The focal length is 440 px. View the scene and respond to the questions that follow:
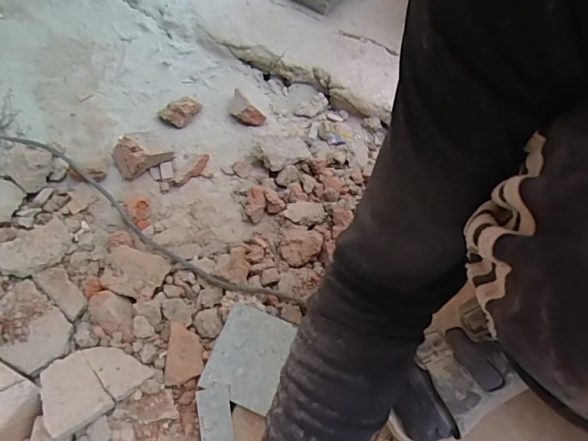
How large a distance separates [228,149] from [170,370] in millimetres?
366

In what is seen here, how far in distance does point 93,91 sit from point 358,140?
46.3 centimetres

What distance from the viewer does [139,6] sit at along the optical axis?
0.829m

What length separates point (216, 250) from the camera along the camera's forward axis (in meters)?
0.608

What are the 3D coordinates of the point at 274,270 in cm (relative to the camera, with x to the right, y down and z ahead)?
(-2.6, 6.7, 58.0)

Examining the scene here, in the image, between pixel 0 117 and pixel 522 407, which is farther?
pixel 0 117

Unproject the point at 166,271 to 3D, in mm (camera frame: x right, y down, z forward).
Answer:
(-166, 67, 564)

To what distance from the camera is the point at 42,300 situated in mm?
529

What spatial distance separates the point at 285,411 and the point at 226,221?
37.2 cm

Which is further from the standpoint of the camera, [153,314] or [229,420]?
[153,314]

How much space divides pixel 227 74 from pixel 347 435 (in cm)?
67.3

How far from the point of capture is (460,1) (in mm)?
165

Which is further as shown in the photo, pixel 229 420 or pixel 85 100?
pixel 85 100

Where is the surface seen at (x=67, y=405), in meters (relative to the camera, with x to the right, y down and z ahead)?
(-0.228, 0.187, 0.432)

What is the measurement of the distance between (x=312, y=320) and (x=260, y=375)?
21.1 cm

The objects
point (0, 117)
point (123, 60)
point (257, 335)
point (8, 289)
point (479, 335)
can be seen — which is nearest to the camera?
point (479, 335)

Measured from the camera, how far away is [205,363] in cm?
49.4

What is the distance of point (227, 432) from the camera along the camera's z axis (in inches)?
17.70

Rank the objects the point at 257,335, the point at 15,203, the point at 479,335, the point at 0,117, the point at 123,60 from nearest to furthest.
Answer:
the point at 479,335 < the point at 257,335 < the point at 15,203 < the point at 0,117 < the point at 123,60

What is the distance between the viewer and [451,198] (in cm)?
22.2

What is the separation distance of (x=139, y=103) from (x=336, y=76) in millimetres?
345

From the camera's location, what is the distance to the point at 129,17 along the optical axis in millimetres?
829

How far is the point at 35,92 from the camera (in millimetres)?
724
